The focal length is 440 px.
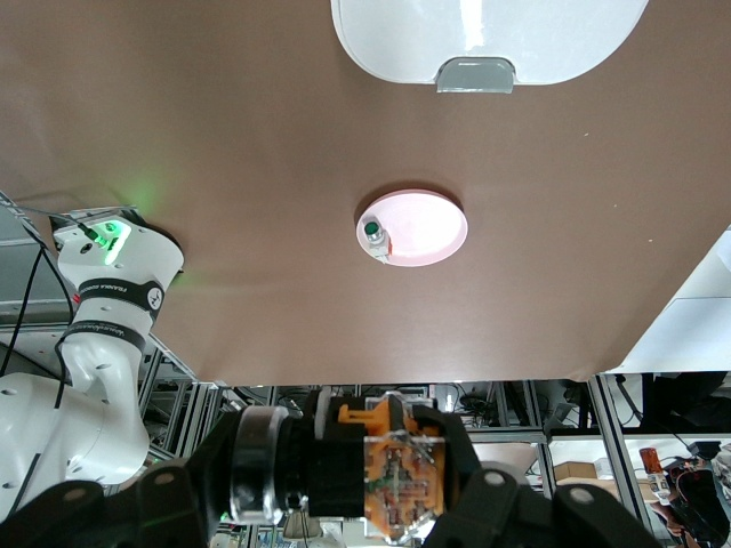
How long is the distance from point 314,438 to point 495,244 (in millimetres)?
707

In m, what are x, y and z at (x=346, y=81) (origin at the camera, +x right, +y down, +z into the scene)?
(-0.027, -0.240, 0.537)

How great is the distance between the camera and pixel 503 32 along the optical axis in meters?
0.342

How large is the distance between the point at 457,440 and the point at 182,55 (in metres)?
0.551

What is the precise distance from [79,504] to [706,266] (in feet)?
3.319

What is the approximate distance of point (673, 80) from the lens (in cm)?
52.9

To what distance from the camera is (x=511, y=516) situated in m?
0.099

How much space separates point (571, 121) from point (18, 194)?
0.841 m

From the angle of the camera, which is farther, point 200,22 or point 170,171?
point 170,171

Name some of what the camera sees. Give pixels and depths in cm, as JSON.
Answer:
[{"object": "switch", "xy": [393, 466], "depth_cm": 12.7}]

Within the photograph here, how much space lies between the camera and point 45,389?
1.807ft

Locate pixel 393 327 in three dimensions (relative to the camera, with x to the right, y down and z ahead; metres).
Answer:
(0.057, 0.112, 1.035)

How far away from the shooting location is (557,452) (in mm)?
1807

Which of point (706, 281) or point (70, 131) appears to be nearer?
point (70, 131)

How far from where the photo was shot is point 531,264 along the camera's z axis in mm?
827

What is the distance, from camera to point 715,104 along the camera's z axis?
1.815 feet

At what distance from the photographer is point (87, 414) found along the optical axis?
586 millimetres

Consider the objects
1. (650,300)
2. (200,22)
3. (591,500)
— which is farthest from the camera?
(650,300)
